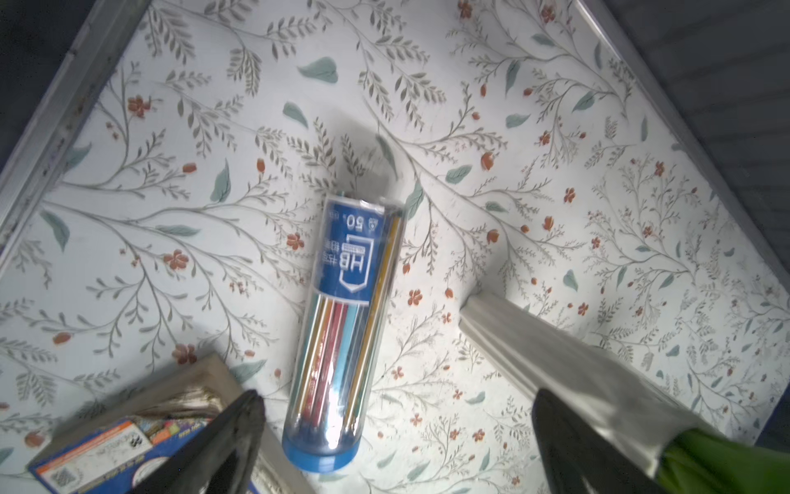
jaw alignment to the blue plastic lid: 0.058 m left, 0.141 m down
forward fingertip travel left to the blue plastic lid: 0.053 m
